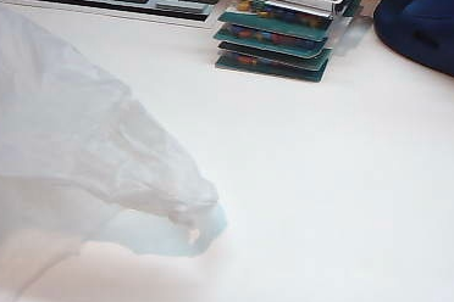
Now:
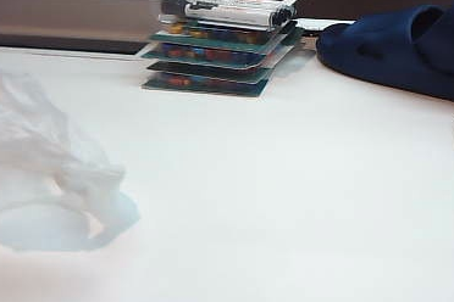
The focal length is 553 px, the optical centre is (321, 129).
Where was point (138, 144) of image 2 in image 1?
[218, 138]
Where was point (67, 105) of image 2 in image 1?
[152, 86]
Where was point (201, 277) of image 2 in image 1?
[280, 289]
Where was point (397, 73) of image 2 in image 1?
[450, 63]
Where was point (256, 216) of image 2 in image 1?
[321, 228]
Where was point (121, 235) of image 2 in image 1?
[214, 242]
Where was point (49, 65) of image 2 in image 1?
[129, 31]
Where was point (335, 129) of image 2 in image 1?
[388, 128]
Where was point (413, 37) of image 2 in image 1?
out of view
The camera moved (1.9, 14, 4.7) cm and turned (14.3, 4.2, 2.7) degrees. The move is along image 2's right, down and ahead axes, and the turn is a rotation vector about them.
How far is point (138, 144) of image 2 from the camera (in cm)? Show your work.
In image 1: (218, 138)
Lens distortion: small
Without the rotation = (218, 138) rotated by (-14.3, -4.2, -2.7) degrees = (174, 287)
Disparity in y = 287 − 144 = 143 px
Pixels from centre = 287 − 129 = 158 px
Depth = (focal length × move down − pixels from centre × move ahead) / disparity = (553 × 14 − 158 × 4.7) / 143 = (7742 − 742.6) / 143 = 6999.4 / 143 = 48.9 cm
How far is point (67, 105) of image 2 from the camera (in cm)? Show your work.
In image 1: (152, 86)
Lens distortion: small
Without the rotation = (152, 86) rotated by (-14.3, -4.2, -2.7) degrees = (105, 235)
Disparity in y = 235 − 105 = 130 px
Pixels from centre = 235 − 129 = 106 px
Depth = (focal length × move down − pixels from centre × move ahead) / disparity = (553 × 14 − 106 × 4.7) / 130 = (7742 − 498.2) / 130 = 7243.8 / 130 = 55.7 cm
